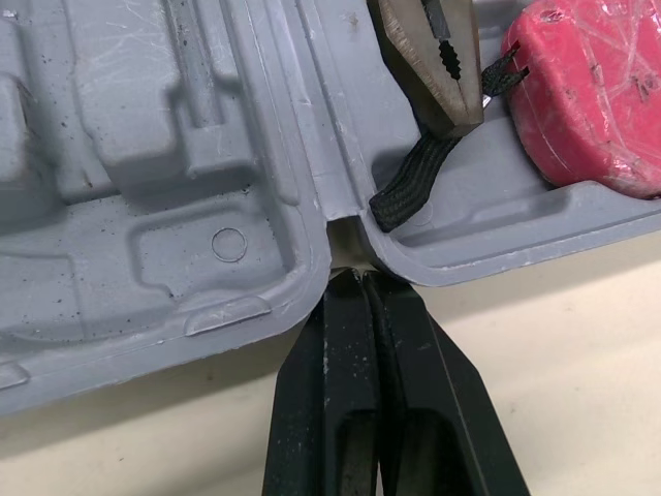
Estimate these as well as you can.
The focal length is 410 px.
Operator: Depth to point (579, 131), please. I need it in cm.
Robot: 9.7
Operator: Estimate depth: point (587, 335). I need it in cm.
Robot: 11.3
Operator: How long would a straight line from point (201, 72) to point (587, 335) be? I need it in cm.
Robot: 12.2
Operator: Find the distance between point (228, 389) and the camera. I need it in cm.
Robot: 9.5
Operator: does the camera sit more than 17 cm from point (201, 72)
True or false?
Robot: false
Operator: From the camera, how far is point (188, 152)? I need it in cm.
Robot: 8.5
